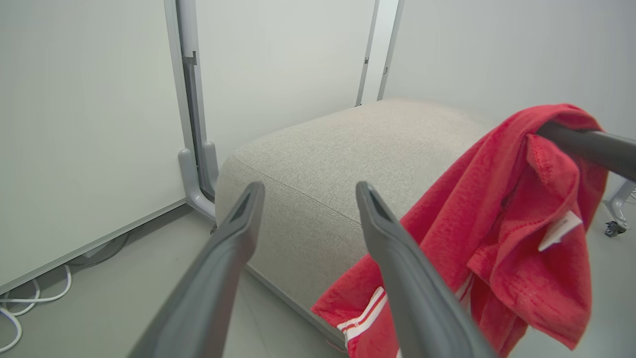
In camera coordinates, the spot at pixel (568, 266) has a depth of 0.129 metres.
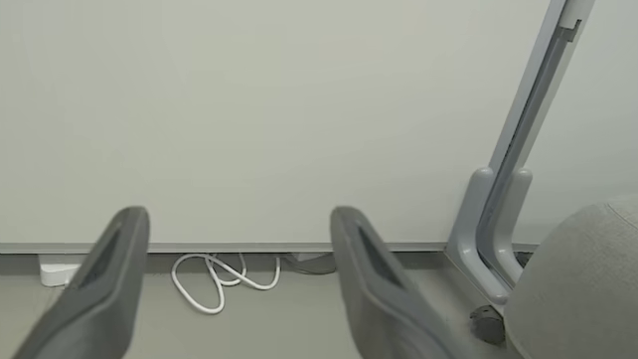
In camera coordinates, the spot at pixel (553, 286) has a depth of 0.633 metres.
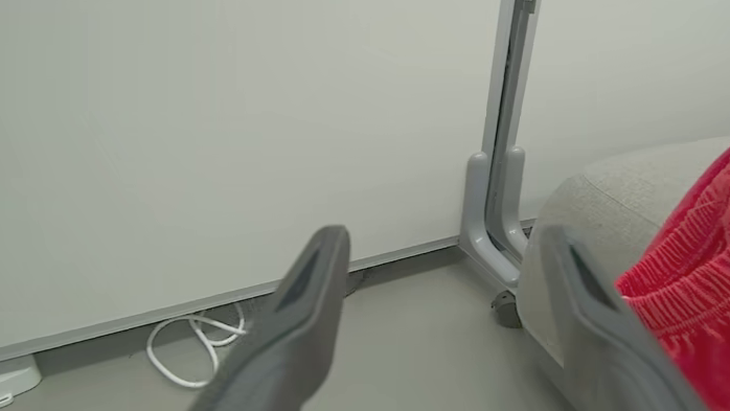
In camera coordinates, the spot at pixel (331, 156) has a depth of 0.744 metres.
